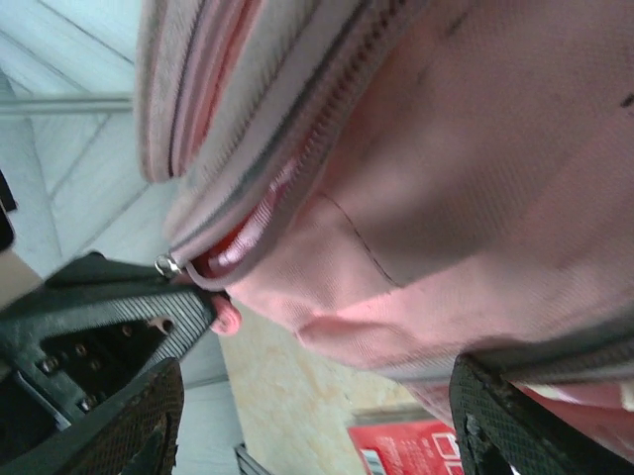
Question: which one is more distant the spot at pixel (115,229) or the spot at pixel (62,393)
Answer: The spot at pixel (115,229).

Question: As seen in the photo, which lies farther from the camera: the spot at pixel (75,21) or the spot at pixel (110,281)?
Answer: The spot at pixel (75,21).

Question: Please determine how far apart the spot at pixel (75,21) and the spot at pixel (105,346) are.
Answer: 24.3 inches.

